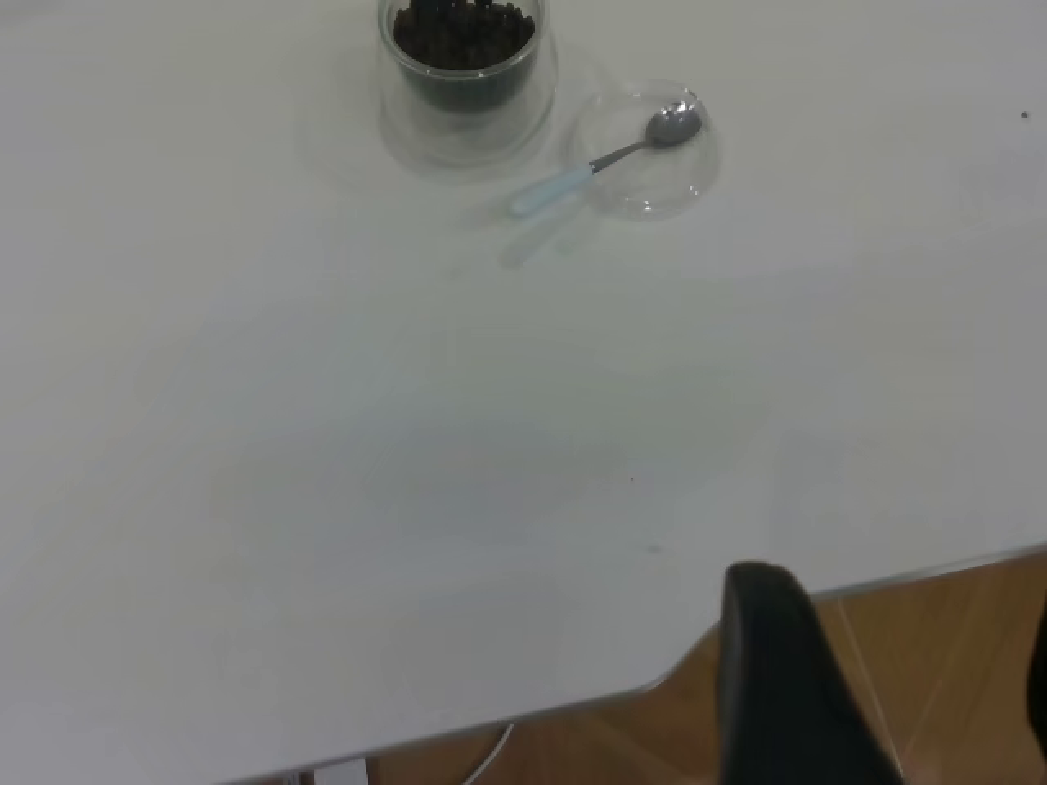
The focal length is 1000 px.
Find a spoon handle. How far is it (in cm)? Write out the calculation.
Position in the image: (558, 187)
Edges: (510, 212), (616, 150)
Span in pixels = √((616 − 510)² + (212 − 150)²) = 123 px
True span ≈ 7.3 cm
Distance from the camera = focal length × true span ÷ span in pixels = 1000 × 7.3 ÷ 123 = 59.3 cm
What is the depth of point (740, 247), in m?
0.55
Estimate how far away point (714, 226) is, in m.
0.56
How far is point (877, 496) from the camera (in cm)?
49.3
